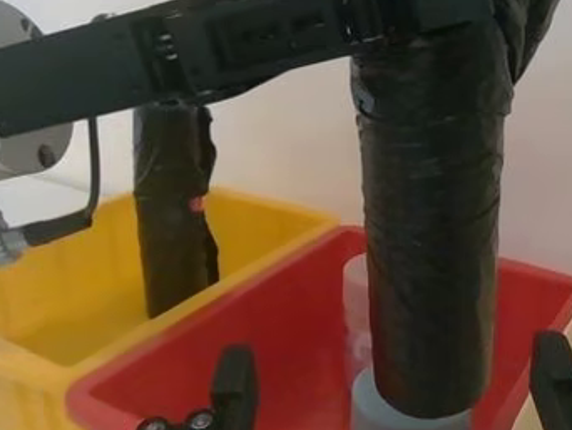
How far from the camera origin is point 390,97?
0.553 ft

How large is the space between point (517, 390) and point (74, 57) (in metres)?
0.218

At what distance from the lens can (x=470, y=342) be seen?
0.195 metres

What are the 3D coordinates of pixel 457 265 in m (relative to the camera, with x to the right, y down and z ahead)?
(0.049, 0.014, 0.184)

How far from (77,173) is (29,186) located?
0.183 ft

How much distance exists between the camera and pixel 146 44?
7.10 inches

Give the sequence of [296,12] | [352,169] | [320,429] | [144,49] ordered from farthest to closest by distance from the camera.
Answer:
[352,169], [320,429], [144,49], [296,12]

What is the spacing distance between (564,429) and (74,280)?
1.380 feet

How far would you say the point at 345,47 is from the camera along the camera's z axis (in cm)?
15.3

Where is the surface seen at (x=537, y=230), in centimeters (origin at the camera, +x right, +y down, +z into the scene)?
(18.6, 1.1, 46.6)

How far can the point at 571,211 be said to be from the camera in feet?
1.468

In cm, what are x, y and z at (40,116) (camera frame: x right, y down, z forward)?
(-7.0, -2.9, 20.1)

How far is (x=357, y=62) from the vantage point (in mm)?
174

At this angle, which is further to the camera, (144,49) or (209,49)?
(144,49)

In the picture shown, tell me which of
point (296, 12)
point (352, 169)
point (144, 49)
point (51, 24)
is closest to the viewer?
point (296, 12)

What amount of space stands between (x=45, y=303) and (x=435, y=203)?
1.249 ft

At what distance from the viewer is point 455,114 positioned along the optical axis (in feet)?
0.543

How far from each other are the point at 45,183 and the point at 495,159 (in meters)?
0.677

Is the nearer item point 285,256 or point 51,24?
point 285,256

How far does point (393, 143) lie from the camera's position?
0.572 feet

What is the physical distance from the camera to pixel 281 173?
23.28 inches

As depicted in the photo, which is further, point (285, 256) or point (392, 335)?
point (285, 256)
